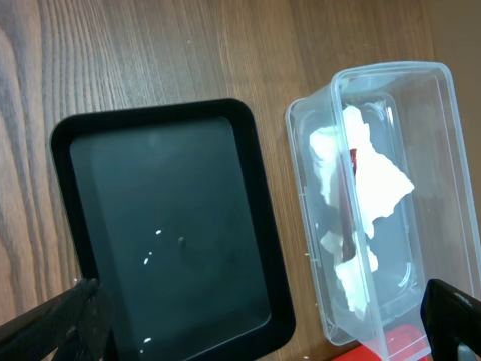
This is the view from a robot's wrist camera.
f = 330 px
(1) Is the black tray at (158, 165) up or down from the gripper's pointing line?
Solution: down
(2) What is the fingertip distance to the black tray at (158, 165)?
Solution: 10.7 inches
